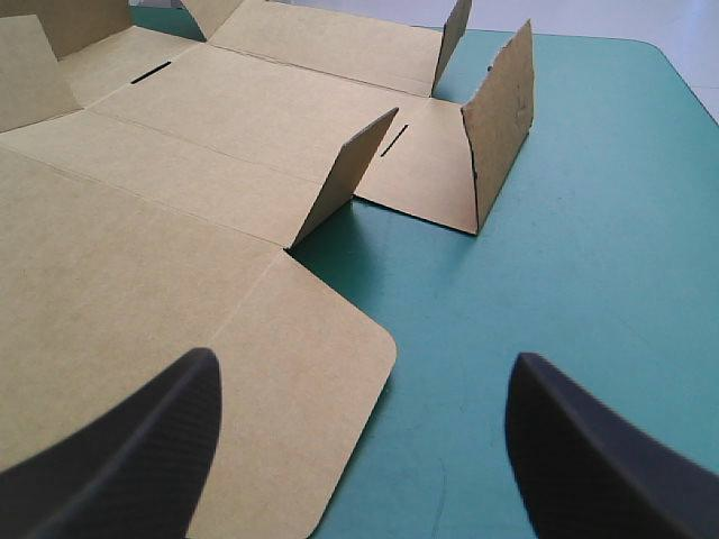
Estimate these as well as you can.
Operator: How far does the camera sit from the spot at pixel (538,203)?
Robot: Estimated at 447 mm.
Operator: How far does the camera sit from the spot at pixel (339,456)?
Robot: Estimated at 278 mm.
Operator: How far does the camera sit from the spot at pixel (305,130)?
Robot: Estimated at 512 mm.
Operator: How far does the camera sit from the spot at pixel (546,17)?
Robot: Estimated at 776 mm.
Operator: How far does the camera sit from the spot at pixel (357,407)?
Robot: Estimated at 300 mm.
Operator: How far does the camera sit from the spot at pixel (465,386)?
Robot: Estimated at 314 mm.
